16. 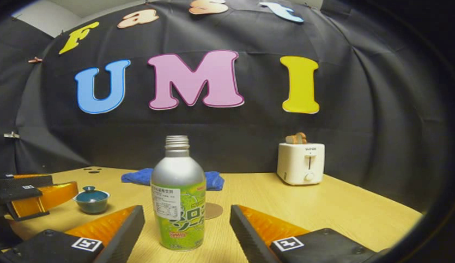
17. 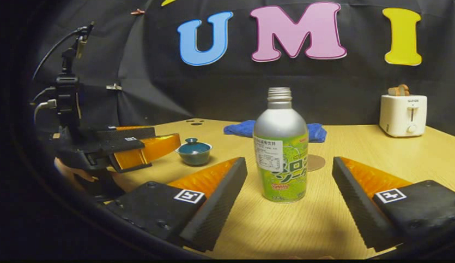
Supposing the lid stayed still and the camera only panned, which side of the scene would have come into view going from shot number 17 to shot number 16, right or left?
right
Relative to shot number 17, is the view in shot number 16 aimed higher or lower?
higher
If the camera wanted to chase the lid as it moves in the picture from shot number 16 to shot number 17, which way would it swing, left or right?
right
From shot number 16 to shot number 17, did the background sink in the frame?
no
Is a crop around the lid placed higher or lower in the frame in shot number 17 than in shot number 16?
higher
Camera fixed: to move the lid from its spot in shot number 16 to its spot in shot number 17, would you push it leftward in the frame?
no
